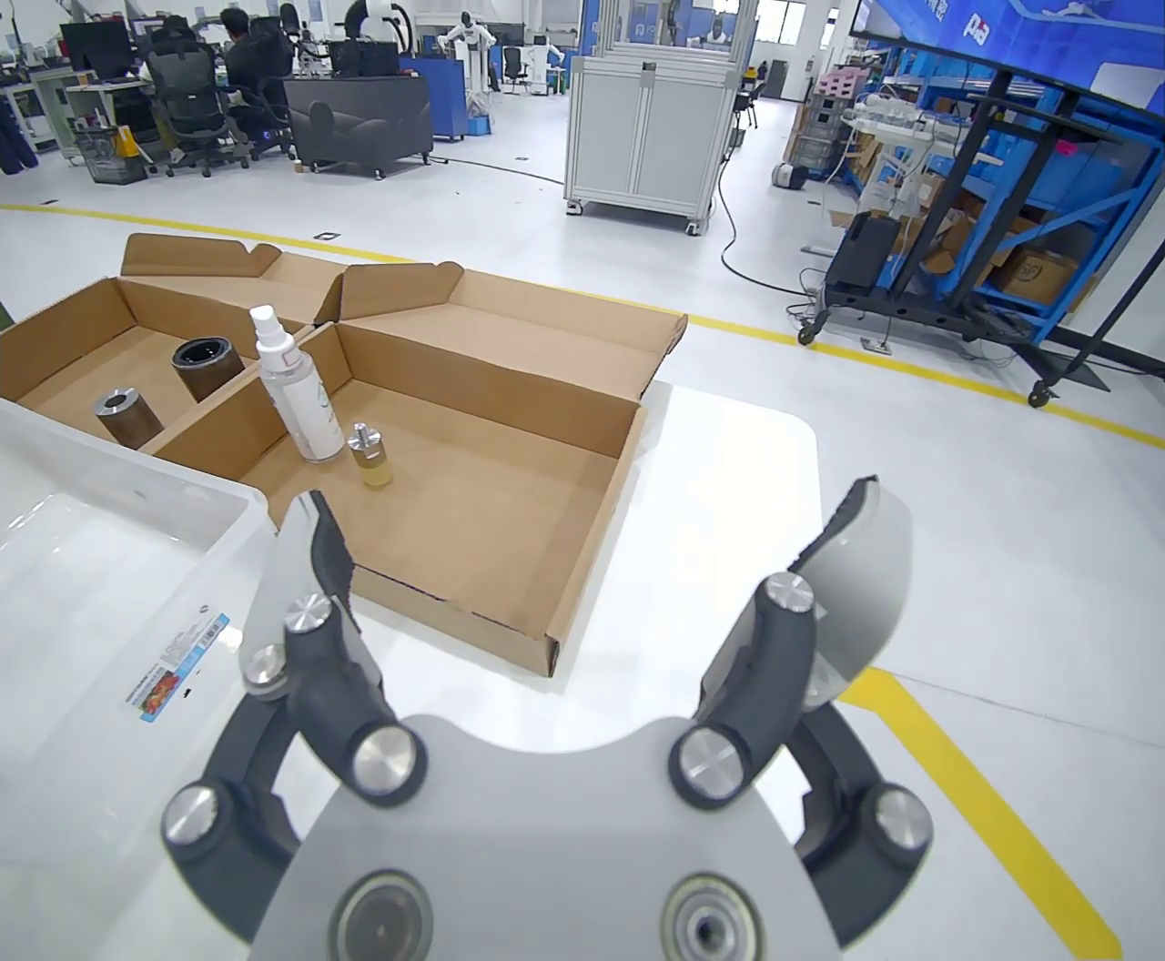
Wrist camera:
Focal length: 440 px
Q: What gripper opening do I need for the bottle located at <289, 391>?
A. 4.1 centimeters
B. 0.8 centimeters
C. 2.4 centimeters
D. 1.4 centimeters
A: A.
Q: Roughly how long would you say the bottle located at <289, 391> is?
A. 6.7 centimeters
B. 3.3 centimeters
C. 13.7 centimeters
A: C.
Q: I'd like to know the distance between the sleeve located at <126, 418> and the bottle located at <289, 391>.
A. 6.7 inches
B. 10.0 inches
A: A.
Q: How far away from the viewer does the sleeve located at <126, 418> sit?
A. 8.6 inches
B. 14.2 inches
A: B.
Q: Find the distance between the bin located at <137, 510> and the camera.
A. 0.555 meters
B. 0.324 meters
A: B.
